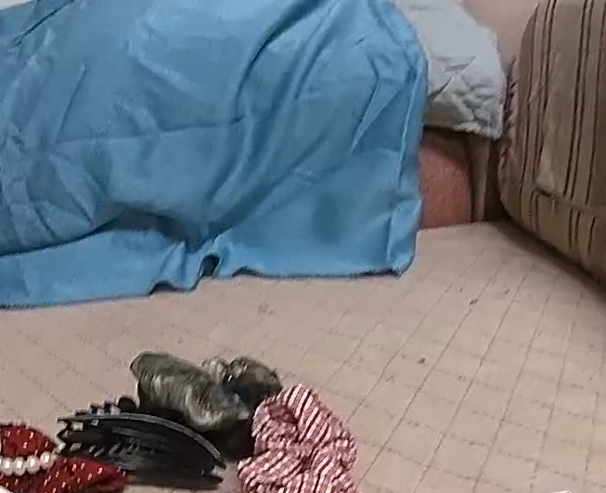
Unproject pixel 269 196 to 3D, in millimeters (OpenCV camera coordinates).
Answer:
(-39, -59, 669)

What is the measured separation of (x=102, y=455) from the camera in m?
0.318

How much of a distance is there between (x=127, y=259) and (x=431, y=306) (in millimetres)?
334

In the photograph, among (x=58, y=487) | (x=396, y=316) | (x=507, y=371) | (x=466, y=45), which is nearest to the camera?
(x=58, y=487)

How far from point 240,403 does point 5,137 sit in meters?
0.445

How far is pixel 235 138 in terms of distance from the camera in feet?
2.054

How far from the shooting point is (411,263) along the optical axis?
0.624 metres

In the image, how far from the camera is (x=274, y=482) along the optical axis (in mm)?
287

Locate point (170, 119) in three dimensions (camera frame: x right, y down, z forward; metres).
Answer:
(-0.143, -0.142, 0.603)

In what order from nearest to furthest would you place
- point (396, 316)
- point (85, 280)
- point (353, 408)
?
point (353, 408) → point (396, 316) → point (85, 280)

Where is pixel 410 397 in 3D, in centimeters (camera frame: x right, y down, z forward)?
(8.0, 11.0, 40.5)

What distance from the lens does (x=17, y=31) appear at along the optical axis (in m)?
0.787

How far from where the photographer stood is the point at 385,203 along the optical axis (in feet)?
2.100

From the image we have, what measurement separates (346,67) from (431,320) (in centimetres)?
31.3

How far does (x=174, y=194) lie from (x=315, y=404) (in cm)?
35.5

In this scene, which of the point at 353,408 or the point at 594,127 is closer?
the point at 353,408

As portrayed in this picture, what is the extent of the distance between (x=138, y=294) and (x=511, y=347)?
37.2 centimetres

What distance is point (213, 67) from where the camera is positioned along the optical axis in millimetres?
606

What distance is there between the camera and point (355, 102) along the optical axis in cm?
64.5

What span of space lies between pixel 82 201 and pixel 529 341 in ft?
1.587

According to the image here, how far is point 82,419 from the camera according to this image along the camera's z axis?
1.050 ft

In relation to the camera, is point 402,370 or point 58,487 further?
point 402,370

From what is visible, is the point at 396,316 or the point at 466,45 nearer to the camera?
the point at 396,316
